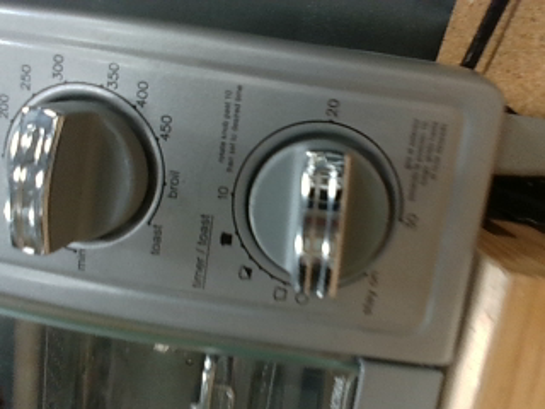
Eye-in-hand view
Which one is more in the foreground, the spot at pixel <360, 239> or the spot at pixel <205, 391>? spot at pixel <360, 239>
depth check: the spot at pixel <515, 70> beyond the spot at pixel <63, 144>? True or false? true
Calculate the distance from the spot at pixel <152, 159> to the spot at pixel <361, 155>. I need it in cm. 5.3
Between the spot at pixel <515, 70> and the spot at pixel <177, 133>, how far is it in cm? 20.0
